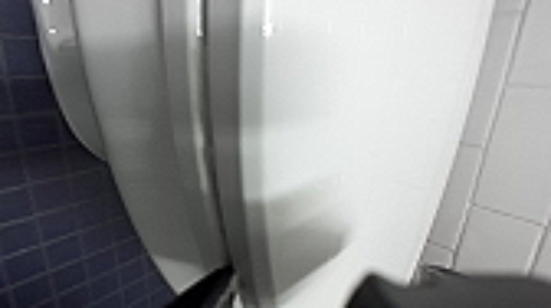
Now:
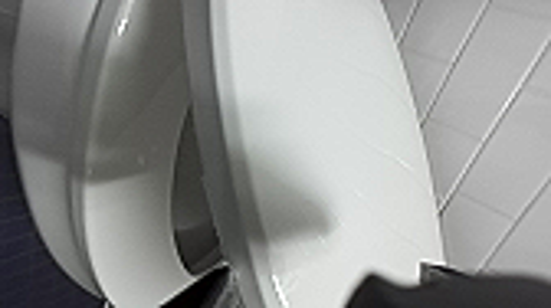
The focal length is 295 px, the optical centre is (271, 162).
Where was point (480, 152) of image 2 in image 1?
out of view
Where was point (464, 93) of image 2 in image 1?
out of view
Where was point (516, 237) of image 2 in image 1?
out of view
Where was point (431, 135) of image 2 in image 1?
out of view
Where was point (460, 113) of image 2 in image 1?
out of view
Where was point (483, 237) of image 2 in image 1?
out of view
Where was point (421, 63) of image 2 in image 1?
out of view
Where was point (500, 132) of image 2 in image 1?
out of view
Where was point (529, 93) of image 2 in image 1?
out of view
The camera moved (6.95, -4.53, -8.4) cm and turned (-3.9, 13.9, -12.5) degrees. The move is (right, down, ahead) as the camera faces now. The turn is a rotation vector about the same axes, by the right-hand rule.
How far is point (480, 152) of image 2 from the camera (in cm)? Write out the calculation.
Same point in image 1: out of view, so can't triangulate
Depth ~ 41.3 cm
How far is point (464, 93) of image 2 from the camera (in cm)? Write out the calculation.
Same point in image 1: out of view, so can't triangulate
Depth ~ 41.1 cm
